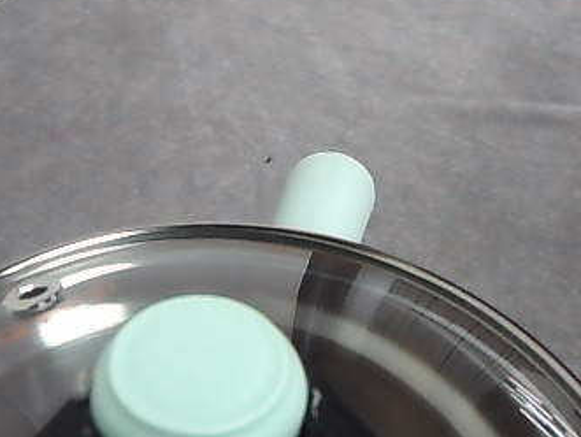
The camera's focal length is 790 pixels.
(1) hey which is further back, the pot handle at (323, 193) or pixel (499, 95)
Solution: pixel (499, 95)
(2) Between the pot handle at (323, 193) and pixel (165, 385), what's the distance?
Solution: approximately 16.2 centimeters
(3) Need depth of pixel (136, 178) from the camera.
Solution: approximately 46.0 centimeters
(4) What's the additional depth of pixel (50, 90) compared with pixel (34, 344)?
Solution: approximately 33.7 centimeters
